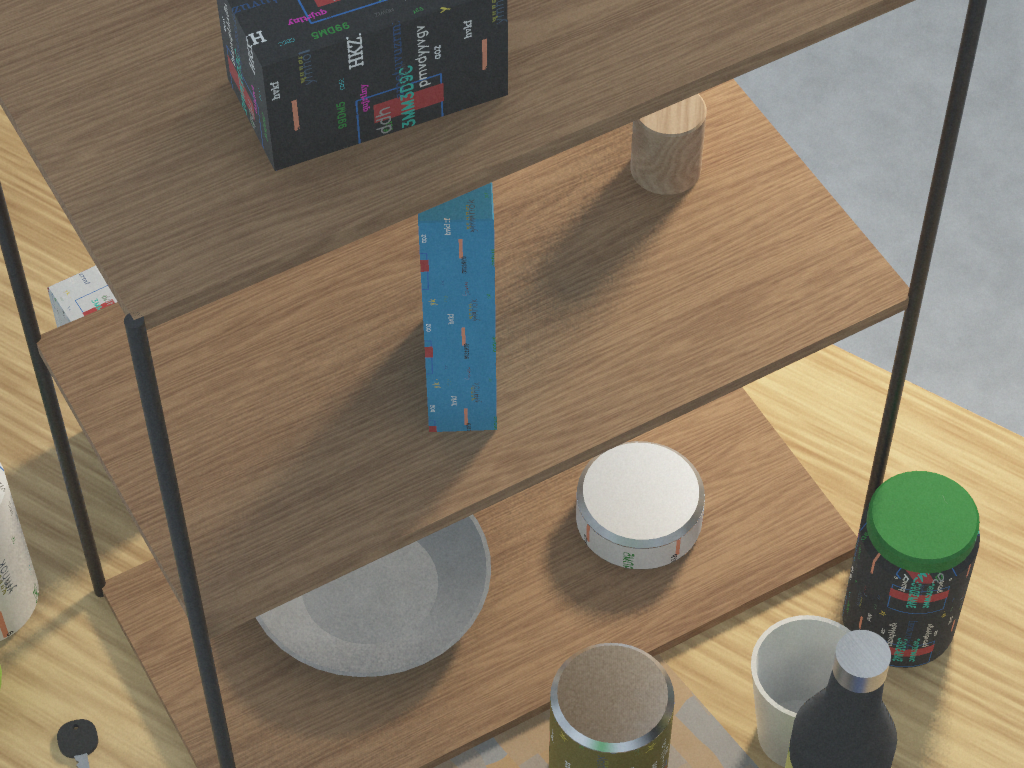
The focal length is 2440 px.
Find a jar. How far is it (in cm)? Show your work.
Pixel: (913, 565)
Edges: (854, 552), (967, 585)
Size in pixels = √((967 − 854)² + (585 − 552)²) = 118 px
True size ≈ 7.2 cm
Depth = focal length × true size / size in pixels = 2440 × 7.2 / 118 = 148.9 cm
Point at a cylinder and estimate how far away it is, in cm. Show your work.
Pixel: (669, 147)
Edges: (632, 140), (702, 146)
Size in pixels = √((702 − 632)² + (146 − 140)²) = 70 px
True size ≈ 4.1 cm
Depth = focal length × true size / size in pixels = 2440 × 4.1 / 70 = 142.9 cm
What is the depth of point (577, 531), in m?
1.63
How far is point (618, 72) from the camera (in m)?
1.15
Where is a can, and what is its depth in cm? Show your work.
Pixel: (640, 505)
Edges: (576, 505), (703, 505)
Size in pixels = 703 − 576 = 127 px
True size ≈ 8.4 cm
Depth = focal length × true size / size in pixels = 2440 × 8.4 / 127 = 161.4 cm
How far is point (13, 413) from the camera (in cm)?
170.5
